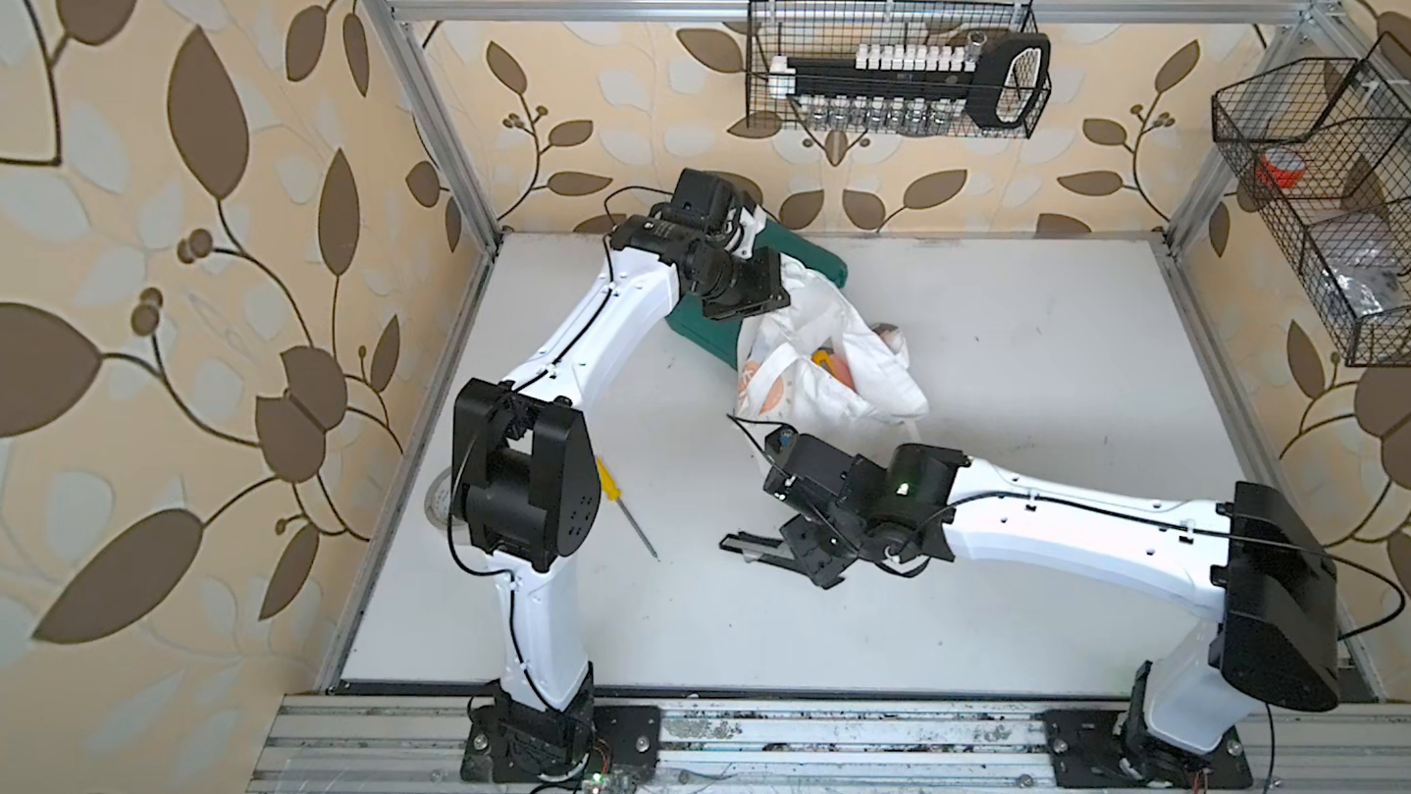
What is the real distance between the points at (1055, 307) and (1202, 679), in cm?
67.8
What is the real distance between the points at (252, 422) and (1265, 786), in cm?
108.7
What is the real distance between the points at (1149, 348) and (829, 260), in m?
0.502
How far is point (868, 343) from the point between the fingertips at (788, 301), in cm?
11.3
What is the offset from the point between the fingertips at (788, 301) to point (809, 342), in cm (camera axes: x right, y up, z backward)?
2.9, -5.5, -12.0
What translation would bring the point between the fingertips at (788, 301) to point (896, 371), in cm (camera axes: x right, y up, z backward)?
13.8, -8.9, -2.4
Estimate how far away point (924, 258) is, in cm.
121.8
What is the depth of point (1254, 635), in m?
0.418
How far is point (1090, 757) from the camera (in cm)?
74.5
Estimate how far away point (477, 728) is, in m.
0.757
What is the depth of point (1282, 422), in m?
0.994
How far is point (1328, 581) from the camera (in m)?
0.475
